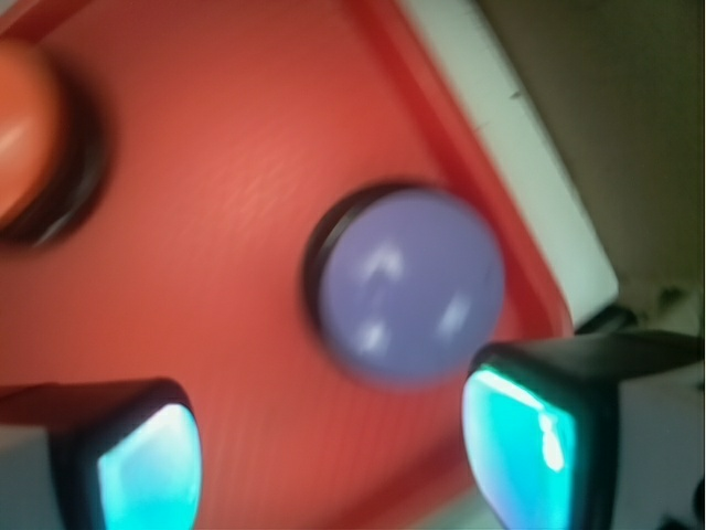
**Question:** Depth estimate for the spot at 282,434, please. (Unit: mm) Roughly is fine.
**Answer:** about 172 mm

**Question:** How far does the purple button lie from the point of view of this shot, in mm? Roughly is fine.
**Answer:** about 134 mm

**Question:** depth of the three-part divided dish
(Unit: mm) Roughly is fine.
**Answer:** I'd need a view that shows the three-part divided dish, and this one doesn't.

